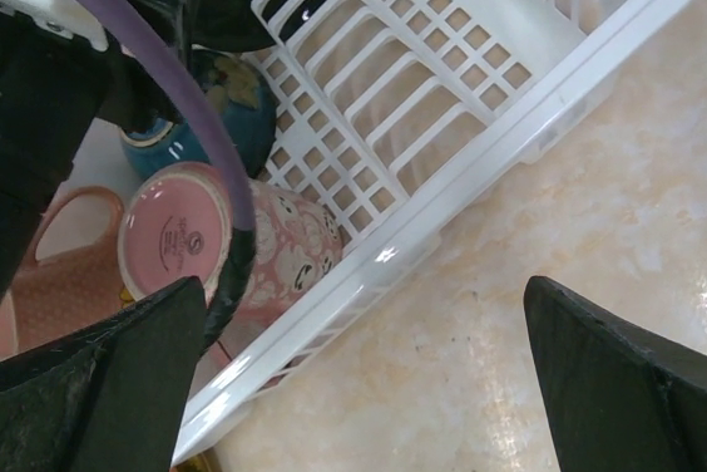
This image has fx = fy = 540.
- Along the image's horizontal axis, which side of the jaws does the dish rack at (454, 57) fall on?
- Right.
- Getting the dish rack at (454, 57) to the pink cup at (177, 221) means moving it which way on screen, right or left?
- Left.
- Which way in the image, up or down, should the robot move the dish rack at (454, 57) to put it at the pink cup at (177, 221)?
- Down.
